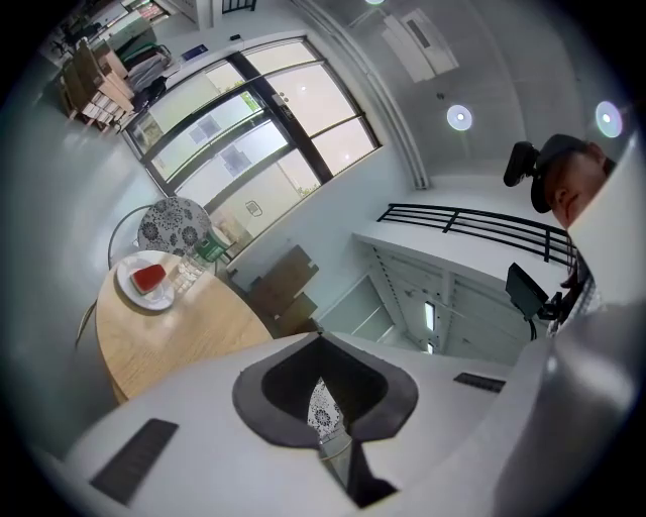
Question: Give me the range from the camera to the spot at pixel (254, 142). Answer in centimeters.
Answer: about 215.4 cm

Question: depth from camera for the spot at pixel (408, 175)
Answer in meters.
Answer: about 3.238 m

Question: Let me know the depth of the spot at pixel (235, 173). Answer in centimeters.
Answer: about 219.3 cm

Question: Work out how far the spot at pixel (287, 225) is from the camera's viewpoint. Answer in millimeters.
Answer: about 2533 mm

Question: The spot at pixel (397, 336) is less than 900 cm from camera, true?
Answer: yes

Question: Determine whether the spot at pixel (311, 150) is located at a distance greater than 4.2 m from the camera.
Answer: no

